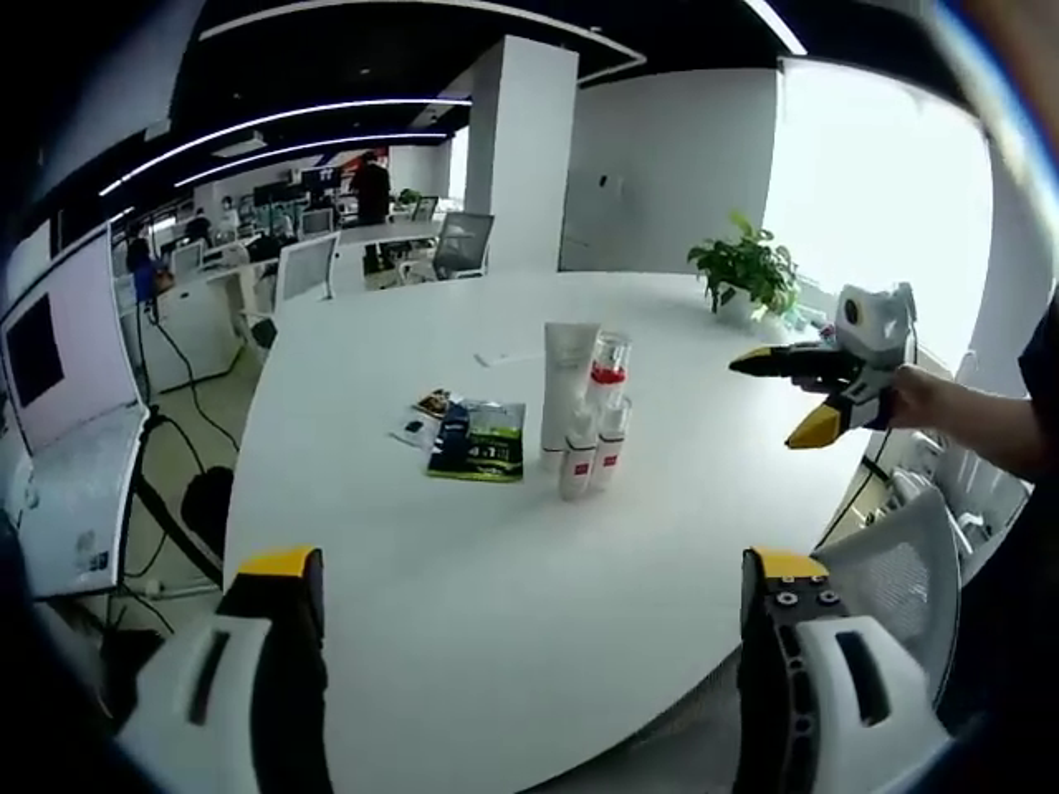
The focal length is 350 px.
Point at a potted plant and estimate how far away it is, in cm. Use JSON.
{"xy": [747, 265], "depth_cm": 86.8}
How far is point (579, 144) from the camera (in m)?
3.15
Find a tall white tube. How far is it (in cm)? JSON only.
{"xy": [568, 382], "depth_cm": 35.9}
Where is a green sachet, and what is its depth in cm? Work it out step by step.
Location: (480, 442)
Endpoints: (434, 436), (522, 444)
Span in the image = sqrt((522 - 434)^2 + (444 - 436)^2) = 88 px
Physical span ≈ 11.9 cm
Distance = focal length * physical span / span in the image = 350 * 11.9 / 88 = 47.3 cm
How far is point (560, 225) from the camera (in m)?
2.90
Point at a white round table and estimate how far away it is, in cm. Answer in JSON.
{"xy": [416, 612], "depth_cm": 25.7}
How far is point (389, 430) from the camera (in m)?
0.46
